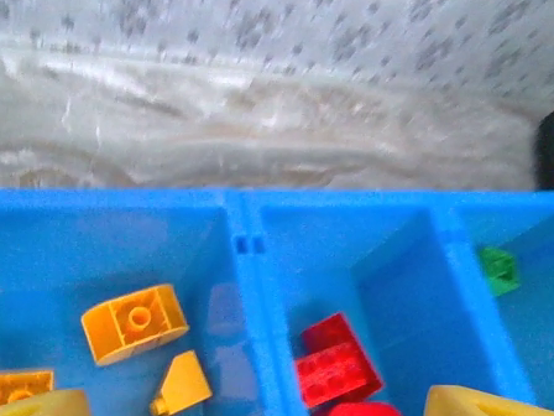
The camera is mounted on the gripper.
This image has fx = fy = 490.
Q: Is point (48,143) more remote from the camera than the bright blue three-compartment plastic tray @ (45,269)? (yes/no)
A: Yes
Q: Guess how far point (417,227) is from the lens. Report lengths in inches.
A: Roughly 14.1 inches
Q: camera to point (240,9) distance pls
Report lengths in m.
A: Roughly 0.466 metres
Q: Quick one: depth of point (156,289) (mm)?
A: Roughly 314 millimetres
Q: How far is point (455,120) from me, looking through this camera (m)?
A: Roughly 0.606 metres
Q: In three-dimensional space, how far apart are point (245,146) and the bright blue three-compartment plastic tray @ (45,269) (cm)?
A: Roughly 22.1 centimetres
